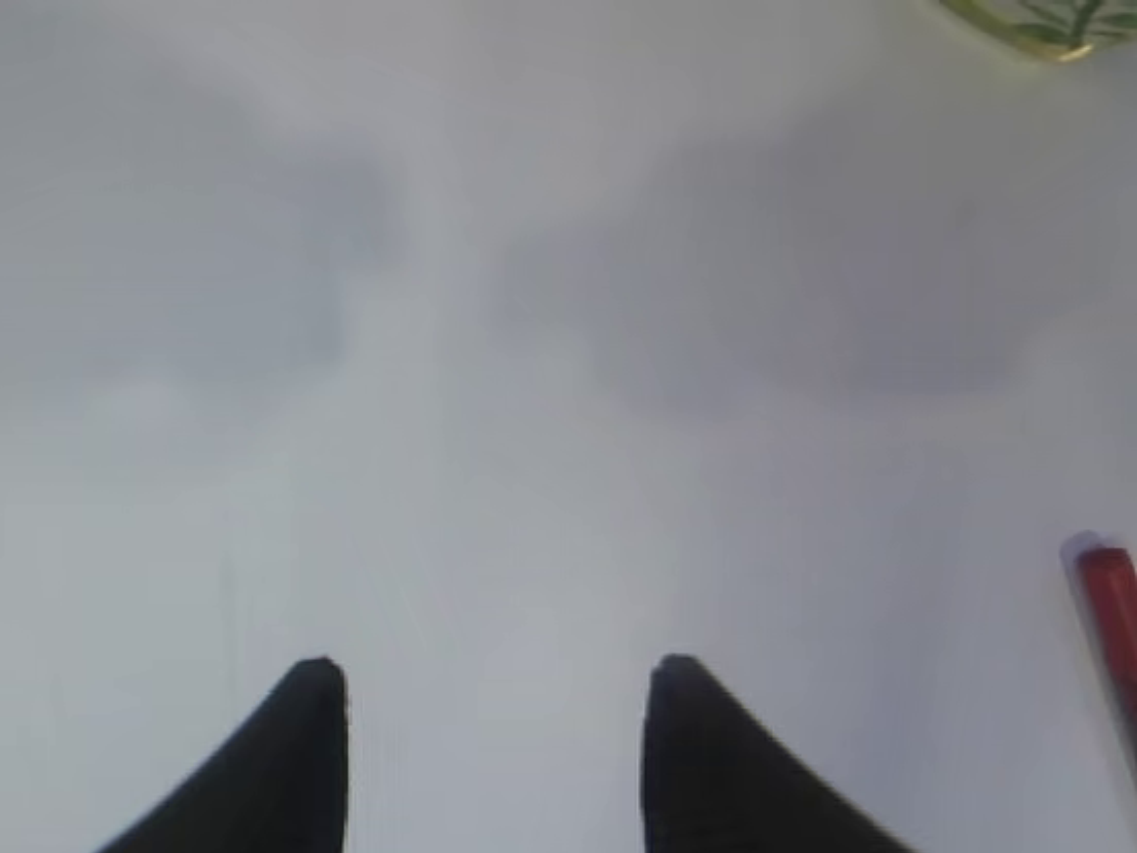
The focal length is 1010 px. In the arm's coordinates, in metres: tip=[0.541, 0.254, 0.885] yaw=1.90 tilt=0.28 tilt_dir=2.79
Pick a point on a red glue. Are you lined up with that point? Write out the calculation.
Red glue: at (1109, 617)
Going straight down, the gripper lands at: (402, 526)
Error right in the picture ≈ 0.177 m
Error up in the picture ≈ -0.026 m
Picture right, in the arm's axes = (cos(yaw), sin(yaw)) = (cos(1.90), sin(1.90)) = (-0.323, 0.946)
Picture up, in the arm's axes = (-sin(yaw), cos(yaw)) = (-0.946, -0.323)
Move = error right × picture right + error up × picture up = 0.177 × (-0.323, 0.946) + (-0.026) × (-0.946, -0.323) = (-0.033, 0.176) m
New position = tip + move = (0.541, 0.254) + (-0.033, 0.176) = (0.508, 0.430) m
Distance to move = √((-0.033)² + 0.176²) = 0.179 m
Lined up (within 0.02 m)? 0.179 ≥ 0.02, so no
